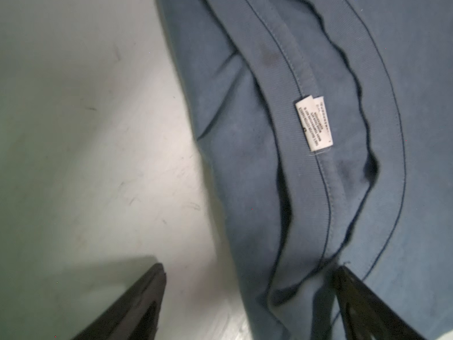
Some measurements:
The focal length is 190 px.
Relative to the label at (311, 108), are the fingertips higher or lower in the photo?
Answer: Lower
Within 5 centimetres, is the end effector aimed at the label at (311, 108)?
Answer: No
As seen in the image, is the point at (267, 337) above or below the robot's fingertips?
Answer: Below
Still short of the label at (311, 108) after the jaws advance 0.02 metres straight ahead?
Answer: Yes
